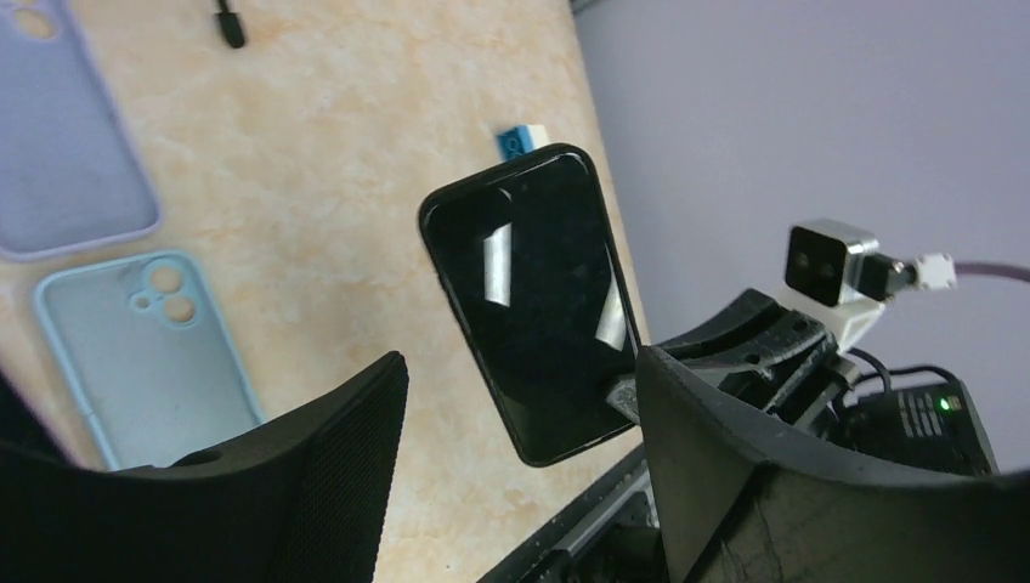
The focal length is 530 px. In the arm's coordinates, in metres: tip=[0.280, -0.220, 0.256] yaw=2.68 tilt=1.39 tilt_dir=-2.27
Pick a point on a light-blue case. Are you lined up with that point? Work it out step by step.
Light-blue case: at (152, 369)
Going straight down, the gripper lands at: (186, 434)
Gap right in the picture ~ -0.025 m
Gap up in the picture ~ 0.030 m
Picture right, in the arm's axes = (cos(yaw), sin(yaw)) = (cos(2.68), sin(2.68)) = (-0.895, 0.445)
Picture up, in the arm's axes = (-sin(yaw), cos(yaw)) = (-0.445, -0.895)
Move = gap right * picture right + gap up * picture up = -0.025 * (-0.895, 0.445) + 0.030 * (-0.445, -0.895) = (0.009, -0.038) m
Goal = tip + move = (0.280, -0.220) + (0.009, -0.038) = (0.289, -0.258) m
Distance to move = sqrt(0.009**2 + (-0.038)**2) = 0.039 m
Lined up (within 0.02 m)? 0.039 >= 0.02, so no
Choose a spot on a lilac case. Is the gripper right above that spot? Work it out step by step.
Lilac case: at (77, 191)
Going straight down, the gripper lands at: (186, 434)
Gap right in the picture ~ -0.082 m
Gap up in the picture ~ 0.112 m
Picture right, in the arm's axes = (cos(yaw), sin(yaw)) = (cos(2.68), sin(2.68)) = (-0.895, 0.445)
Picture up, in the arm's axes = (-sin(yaw), cos(yaw)) = (-0.445, -0.895)
Move = gap right * picture right + gap up * picture up = -0.082 * (-0.895, 0.445) + 0.112 * (-0.445, -0.895) = (0.024, -0.137) m
Goal = tip + move = (0.280, -0.220) + (0.024, -0.137) = (0.304, -0.357) m
Distance to move = sqrt(0.024**2 + (-0.137)**2) = 0.139 m
Lined up (within 0.02 m)? 0.139 >= 0.02, so no
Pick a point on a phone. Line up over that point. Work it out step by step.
Phone: at (516, 230)
Going straight down, the gripper lands at: (186, 434)
Gap right in the picture ~ 0.026 m
Gap up in the picture ~ 0.062 m
Picture right, in the arm's axes = (cos(yaw), sin(yaw)) = (cos(2.68), sin(2.68)) = (-0.895, 0.445)
Picture up, in the arm's axes = (-sin(yaw), cos(yaw)) = (-0.445, -0.895)
Move = gap right * picture right + gap up * picture up = 0.026 * (-0.895, 0.445) + 0.062 * (-0.445, -0.895) = (-0.051, -0.044) m
Goal = tip + move = (0.280, -0.220) + (-0.051, -0.044) = (0.229, -0.264) m
Distance to move = sqrt((-0.051)**2 + (-0.044)**2) = 0.067 m
Already lined up (within 0.02 m)? 0.067 >= 0.02, so no
